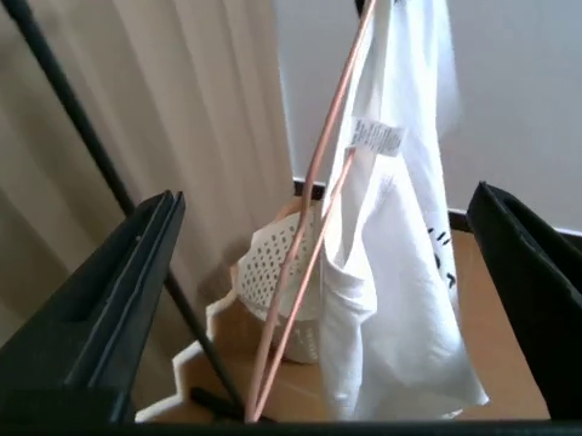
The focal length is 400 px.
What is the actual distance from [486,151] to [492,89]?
21.8 centimetres

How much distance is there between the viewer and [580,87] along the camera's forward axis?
1.025 m

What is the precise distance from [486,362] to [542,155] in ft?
2.153

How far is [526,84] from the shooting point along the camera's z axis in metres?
1.078

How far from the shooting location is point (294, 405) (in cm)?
116.0

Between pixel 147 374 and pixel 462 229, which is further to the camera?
pixel 462 229

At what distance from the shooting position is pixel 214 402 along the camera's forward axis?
1159 millimetres

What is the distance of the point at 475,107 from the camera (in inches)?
46.47

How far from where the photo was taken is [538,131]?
1.148m

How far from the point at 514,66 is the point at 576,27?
0.505 feet

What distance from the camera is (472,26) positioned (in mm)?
1040

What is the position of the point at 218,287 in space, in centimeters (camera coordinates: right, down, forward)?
(-25.2, 24.5, 138.6)

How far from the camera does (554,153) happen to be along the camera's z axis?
1.170 metres

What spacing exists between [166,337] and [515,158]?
3.949 ft

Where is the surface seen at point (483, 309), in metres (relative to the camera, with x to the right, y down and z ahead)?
(0.644, 0.306, 1.297)

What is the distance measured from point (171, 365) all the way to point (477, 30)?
4.231 feet

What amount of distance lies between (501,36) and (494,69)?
0.294 feet

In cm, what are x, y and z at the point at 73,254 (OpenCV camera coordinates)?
(-43.5, 7.4, 78.8)

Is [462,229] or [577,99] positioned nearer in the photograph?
[577,99]

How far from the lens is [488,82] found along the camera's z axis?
1120mm
